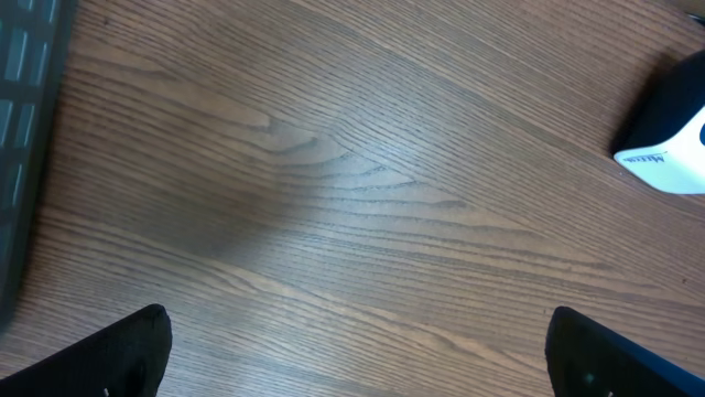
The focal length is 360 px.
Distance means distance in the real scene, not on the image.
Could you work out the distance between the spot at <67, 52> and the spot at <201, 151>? 4.3 inches
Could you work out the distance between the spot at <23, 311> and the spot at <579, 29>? 20.5 inches
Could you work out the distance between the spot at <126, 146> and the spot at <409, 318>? 10.8 inches
